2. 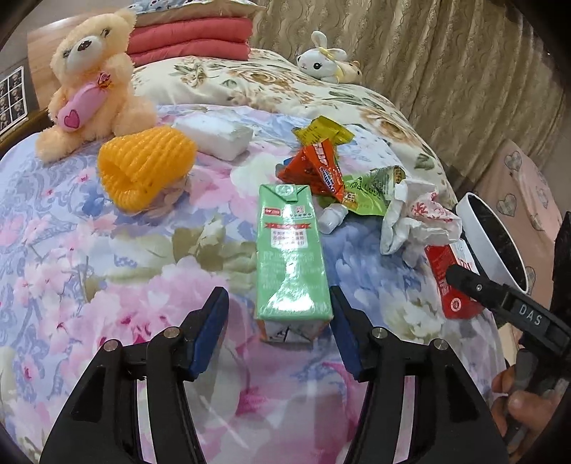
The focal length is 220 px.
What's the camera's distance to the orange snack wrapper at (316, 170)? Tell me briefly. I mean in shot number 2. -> Its depth is about 0.181 m.
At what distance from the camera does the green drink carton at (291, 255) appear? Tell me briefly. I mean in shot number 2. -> 0.105 m, roughly.
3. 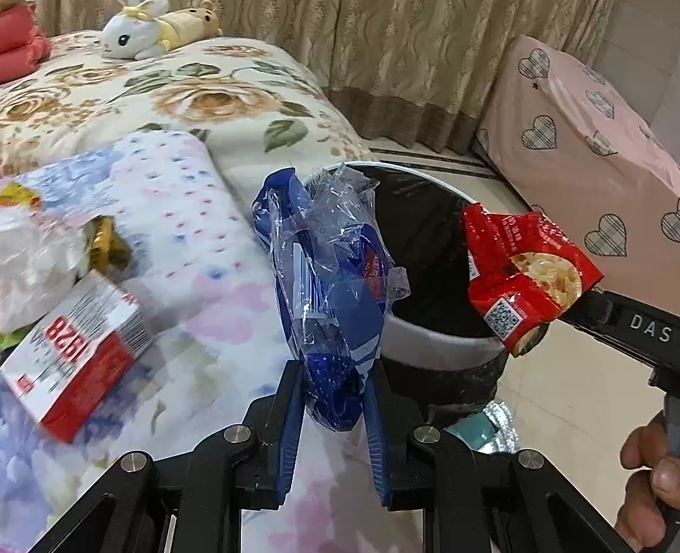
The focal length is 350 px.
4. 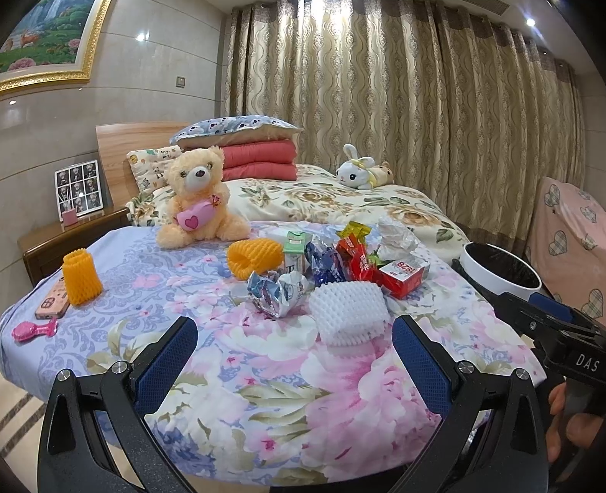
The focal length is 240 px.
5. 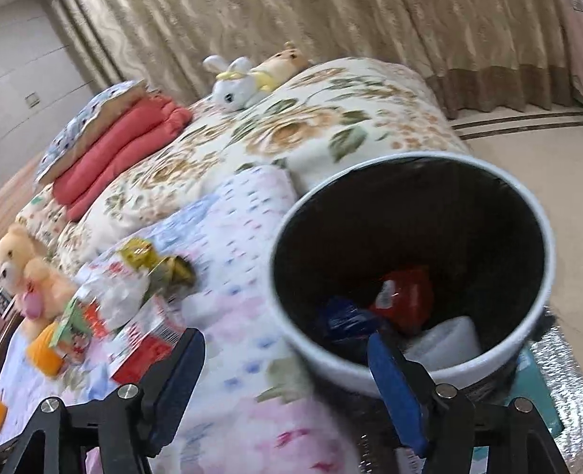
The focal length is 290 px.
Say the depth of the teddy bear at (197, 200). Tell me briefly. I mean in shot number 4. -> It's about 0.439 m away.
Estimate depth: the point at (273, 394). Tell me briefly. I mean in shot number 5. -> Roughly 0.166 m from the viewpoint.
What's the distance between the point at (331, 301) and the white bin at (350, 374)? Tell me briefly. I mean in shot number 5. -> That's roughly 0.140 m.
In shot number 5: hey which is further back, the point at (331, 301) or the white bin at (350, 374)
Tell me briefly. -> The point at (331, 301) is the more distant one.
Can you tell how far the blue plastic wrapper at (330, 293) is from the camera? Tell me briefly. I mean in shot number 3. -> Close to 0.108 m.
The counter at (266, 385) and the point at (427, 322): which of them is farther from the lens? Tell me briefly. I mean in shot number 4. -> My answer is the point at (427, 322).
